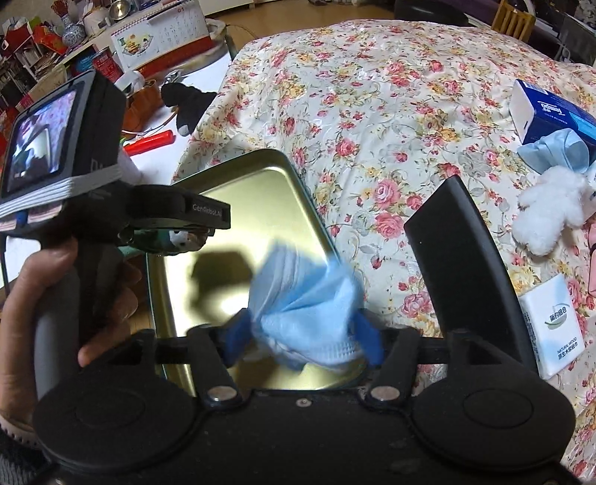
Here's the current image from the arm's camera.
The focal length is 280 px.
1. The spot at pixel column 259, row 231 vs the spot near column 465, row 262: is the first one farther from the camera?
Yep
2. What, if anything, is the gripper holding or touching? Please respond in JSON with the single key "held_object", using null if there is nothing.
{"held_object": "crumpled light blue fabric-like item"}
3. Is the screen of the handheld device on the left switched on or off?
Switched on
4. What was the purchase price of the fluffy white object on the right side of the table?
The price of the fluffy white object cannot be determined from the photo.
